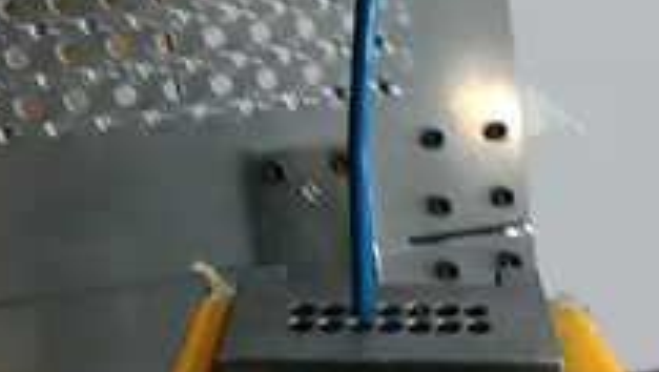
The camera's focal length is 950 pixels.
- camera range to the small screwed plate at (x=301, y=206): 412 millimetres
- range to the spot at pixel (x=197, y=11): 405 millimetres
- d(the small screwed plate at (x=301, y=206), the spot at pixel (x=193, y=193)): 46 millimetres
- distance from camera to the spot at pixel (x=74, y=64): 401 millimetres
- the spot at pixel (x=433, y=238) depth from viewpoint: 426 millimetres
- the spot at pixel (x=212, y=181) z-depth: 412 millimetres
- camera range to the spot at pixel (x=193, y=193): 412 millimetres
- depth at the spot at pixel (x=86, y=11): 400 millimetres
